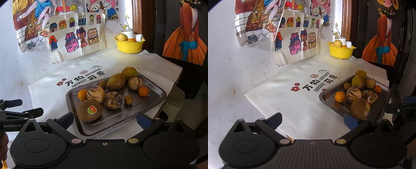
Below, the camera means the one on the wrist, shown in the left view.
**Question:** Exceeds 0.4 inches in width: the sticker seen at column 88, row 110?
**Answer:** Yes

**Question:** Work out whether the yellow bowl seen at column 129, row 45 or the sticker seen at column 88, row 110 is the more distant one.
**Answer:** yellow bowl

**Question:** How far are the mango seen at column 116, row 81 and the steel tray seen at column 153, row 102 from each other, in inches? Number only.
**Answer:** 5.4

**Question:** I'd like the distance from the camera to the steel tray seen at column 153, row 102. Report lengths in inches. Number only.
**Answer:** 10.9

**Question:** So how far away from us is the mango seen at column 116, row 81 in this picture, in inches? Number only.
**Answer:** 12.4

